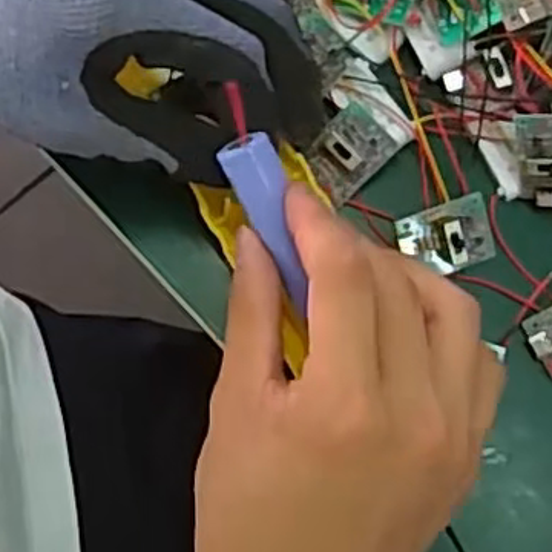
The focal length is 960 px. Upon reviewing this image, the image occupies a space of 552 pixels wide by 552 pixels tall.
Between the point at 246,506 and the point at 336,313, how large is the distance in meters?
0.06

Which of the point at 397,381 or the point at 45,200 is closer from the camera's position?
the point at 397,381

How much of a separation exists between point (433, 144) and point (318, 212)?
82 millimetres

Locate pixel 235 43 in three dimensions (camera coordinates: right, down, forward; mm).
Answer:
(-13, -74, 303)

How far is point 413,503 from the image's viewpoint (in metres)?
0.28

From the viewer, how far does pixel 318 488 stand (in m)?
0.27

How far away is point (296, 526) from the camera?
10.98 inches

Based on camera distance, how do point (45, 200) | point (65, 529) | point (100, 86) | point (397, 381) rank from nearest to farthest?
point (397, 381) → point (100, 86) → point (65, 529) → point (45, 200)

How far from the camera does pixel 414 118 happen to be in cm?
36.5

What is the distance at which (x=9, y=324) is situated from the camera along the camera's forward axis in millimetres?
491

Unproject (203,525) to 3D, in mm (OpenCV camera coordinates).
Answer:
(-22, 75, 300)

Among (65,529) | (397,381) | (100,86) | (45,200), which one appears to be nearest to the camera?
(397,381)

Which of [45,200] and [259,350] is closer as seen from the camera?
[259,350]

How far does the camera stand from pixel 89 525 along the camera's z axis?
1.504 ft

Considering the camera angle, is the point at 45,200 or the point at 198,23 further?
the point at 45,200

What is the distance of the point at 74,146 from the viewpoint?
326 mm

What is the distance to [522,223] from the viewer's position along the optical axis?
359 millimetres

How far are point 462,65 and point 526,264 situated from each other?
80 mm

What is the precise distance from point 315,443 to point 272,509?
0.03m

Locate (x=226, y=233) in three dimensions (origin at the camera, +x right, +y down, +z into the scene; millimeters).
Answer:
(-18, -16, 353)

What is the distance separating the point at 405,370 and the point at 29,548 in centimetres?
22.1

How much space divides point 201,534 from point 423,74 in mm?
187

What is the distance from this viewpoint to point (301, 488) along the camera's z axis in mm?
273
